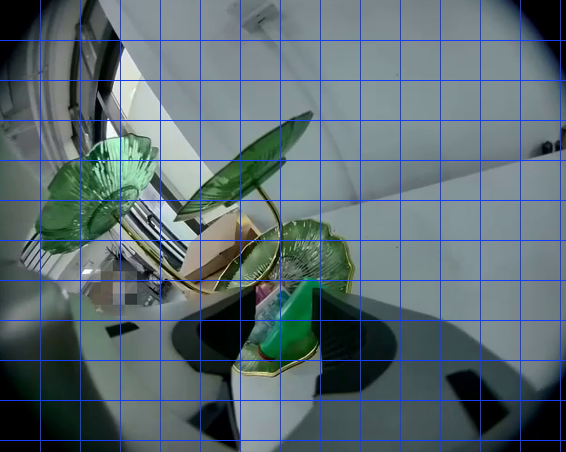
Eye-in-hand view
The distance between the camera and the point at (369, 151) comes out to 275 mm.
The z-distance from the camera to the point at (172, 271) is 141 mm.
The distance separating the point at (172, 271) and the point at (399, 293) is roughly 274 mm.
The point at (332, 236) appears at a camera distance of 190 mm.
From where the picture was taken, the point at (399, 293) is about 130 mm away.
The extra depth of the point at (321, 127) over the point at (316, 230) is 45 mm.
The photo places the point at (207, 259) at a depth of 398 mm.
